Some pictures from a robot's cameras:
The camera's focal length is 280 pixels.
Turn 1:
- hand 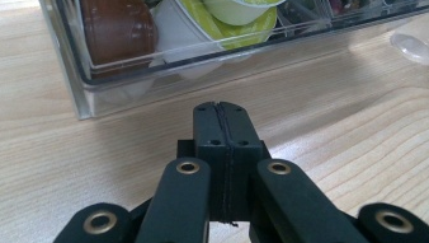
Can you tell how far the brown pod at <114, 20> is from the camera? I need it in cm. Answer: 11.2 centimetres
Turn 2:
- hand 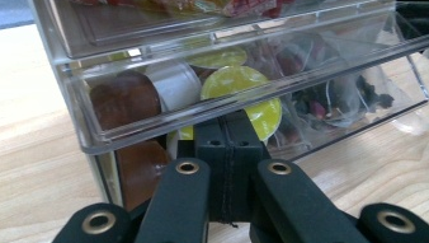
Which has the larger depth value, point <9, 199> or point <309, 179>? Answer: point <9, 199>
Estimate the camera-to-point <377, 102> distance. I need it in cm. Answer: 24.2 centimetres
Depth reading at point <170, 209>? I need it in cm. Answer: 6.1 centimetres
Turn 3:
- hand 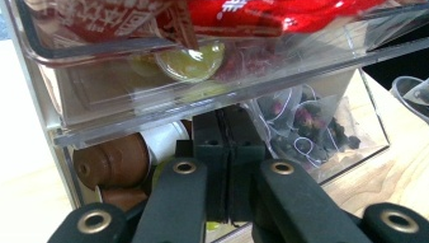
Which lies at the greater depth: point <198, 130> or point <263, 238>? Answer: point <198, 130>
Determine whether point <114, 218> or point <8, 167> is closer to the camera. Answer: point <114, 218>
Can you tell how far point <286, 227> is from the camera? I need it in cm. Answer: 6.1 centimetres
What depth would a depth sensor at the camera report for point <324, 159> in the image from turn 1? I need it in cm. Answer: 19.7 centimetres
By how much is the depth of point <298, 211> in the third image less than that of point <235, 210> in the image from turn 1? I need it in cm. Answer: 2.9 centimetres
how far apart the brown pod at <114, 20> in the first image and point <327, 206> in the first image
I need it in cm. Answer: 10.2 centimetres
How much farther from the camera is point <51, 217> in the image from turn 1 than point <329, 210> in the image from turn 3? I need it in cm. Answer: 7.5 centimetres
